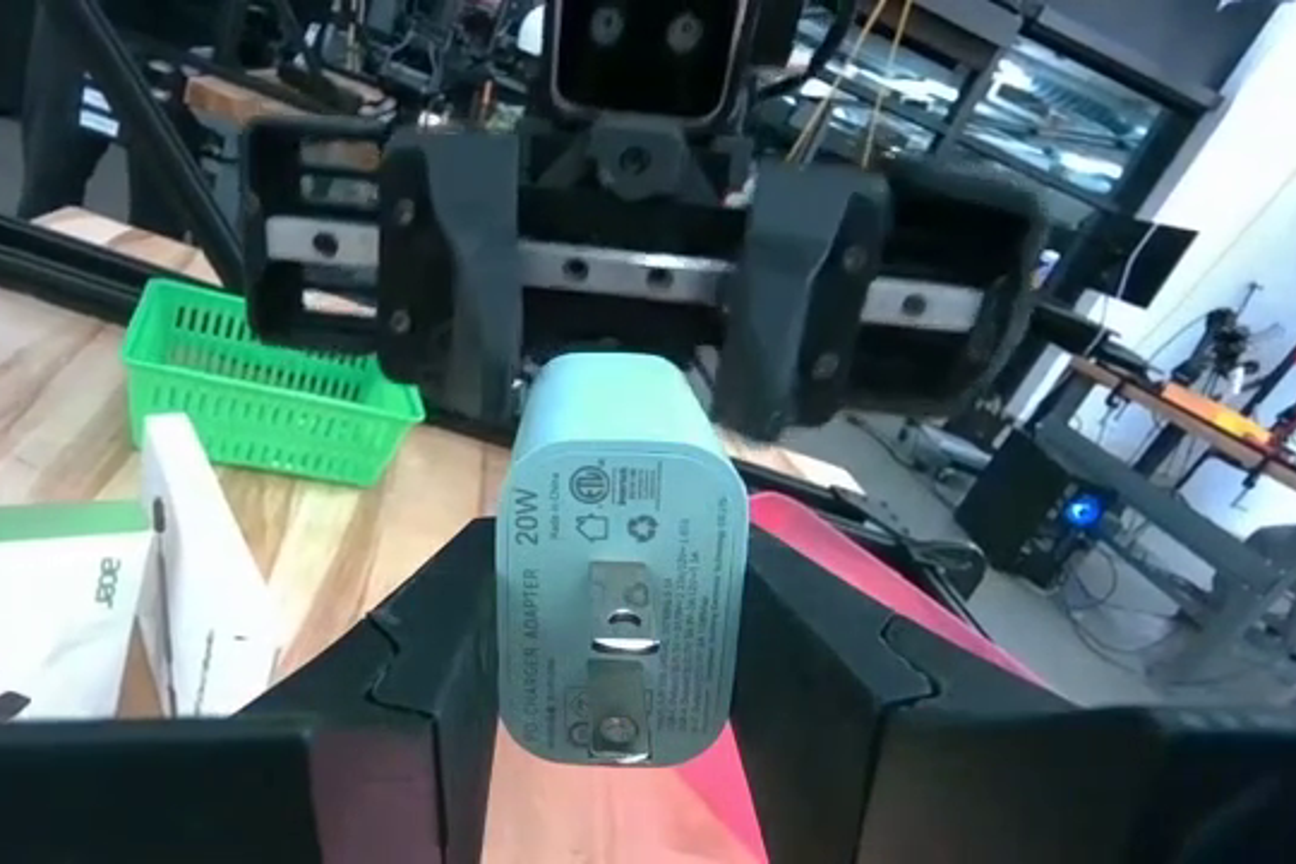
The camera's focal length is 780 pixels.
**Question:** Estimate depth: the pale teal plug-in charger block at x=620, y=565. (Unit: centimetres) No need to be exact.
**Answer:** 9 cm.

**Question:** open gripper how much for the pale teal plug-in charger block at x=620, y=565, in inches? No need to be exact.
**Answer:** 1 in.

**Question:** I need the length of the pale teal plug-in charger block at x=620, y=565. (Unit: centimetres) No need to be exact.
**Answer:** 6 cm.

